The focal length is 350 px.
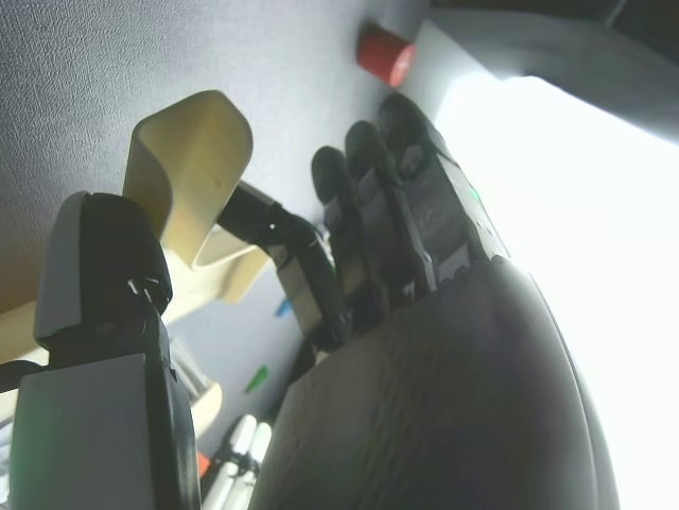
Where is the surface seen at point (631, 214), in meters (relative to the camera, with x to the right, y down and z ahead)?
(0.222, -0.047, 0.287)

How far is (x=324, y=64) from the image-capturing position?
0.702 feet

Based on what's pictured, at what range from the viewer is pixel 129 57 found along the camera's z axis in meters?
0.121

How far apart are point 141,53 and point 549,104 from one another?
25.8 centimetres

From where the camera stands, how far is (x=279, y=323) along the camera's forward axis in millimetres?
500

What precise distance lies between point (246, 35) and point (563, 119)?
22.6 centimetres

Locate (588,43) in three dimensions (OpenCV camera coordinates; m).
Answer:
(0.177, -0.180, 0.270)

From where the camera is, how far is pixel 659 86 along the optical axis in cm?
24.5

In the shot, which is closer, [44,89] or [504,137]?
[44,89]

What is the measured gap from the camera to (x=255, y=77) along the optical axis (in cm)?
17.4

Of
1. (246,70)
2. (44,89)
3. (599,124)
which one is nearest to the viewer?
(44,89)

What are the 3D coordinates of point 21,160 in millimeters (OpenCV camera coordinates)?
(-111, -36, 111)

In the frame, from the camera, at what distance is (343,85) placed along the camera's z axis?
0.804 ft

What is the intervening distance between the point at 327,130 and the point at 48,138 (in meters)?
0.183

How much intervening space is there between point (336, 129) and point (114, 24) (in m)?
0.180

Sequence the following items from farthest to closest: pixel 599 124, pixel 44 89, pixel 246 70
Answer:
pixel 599 124 → pixel 246 70 → pixel 44 89

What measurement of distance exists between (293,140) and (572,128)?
0.206 metres

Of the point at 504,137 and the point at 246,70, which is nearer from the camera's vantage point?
the point at 246,70

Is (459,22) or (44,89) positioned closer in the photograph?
(44,89)

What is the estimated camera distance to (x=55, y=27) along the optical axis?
9.8 centimetres

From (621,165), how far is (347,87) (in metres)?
0.213

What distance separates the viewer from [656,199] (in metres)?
0.266

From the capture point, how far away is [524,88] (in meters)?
0.257
